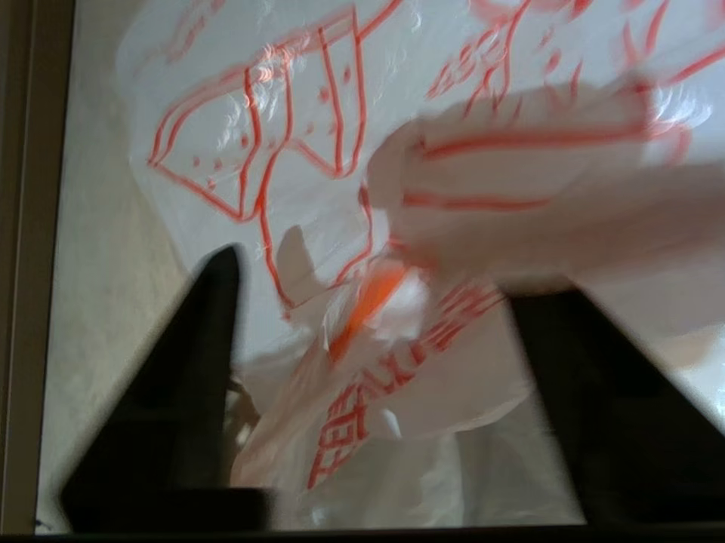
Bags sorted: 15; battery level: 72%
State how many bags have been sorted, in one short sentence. 15 bags have been sorted.
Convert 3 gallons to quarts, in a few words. 12 quarts
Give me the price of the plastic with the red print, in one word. Unknown
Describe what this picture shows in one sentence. Two blurry black gripper fingers are in front of crinkled, whitish translucent plastic printed with red line drawings and lettering, with a bright orange patch between them.
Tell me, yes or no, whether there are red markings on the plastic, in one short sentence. Yes, the plastic has red markings on it.
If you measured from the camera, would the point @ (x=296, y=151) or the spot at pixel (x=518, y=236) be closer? The spot at pixel (x=518, y=236), by the look of it.
